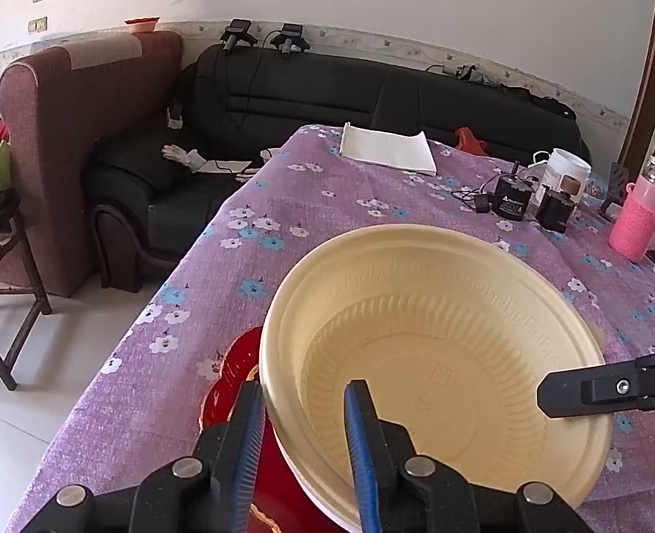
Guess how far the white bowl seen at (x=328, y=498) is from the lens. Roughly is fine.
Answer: 4 inches
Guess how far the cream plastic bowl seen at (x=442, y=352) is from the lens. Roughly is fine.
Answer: 7 inches
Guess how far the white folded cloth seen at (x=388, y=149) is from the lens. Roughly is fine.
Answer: 28 inches
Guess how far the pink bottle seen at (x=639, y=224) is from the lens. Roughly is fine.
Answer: 20 inches
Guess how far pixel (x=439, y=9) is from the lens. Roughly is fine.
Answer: 58 inches
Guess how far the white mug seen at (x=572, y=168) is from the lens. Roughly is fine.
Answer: 23 inches
